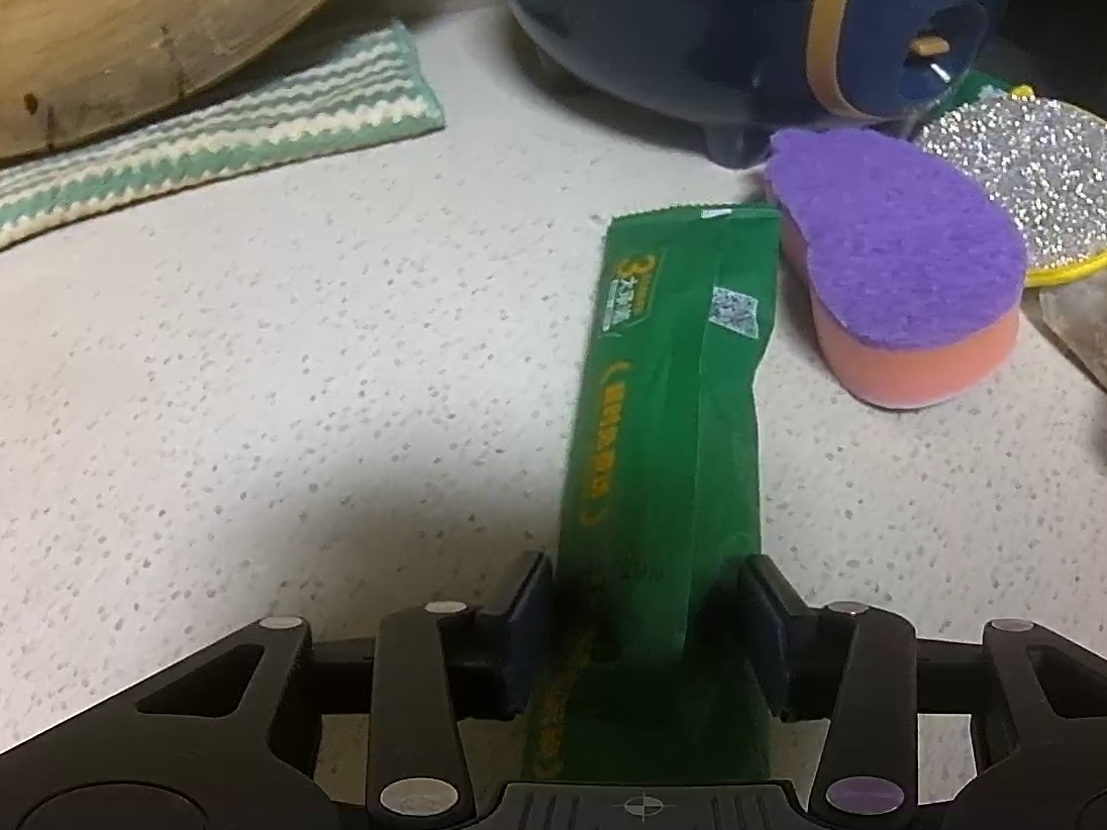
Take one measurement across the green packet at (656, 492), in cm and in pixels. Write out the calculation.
Actual size ~ 4.1 cm
Edges: (564, 490), (758, 495)
Size in pixels = sqrt((758 - 564)**2 + (495 - 490)**2) = 194 px
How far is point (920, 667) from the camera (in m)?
0.088
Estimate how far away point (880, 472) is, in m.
0.197
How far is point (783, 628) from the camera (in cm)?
10.3
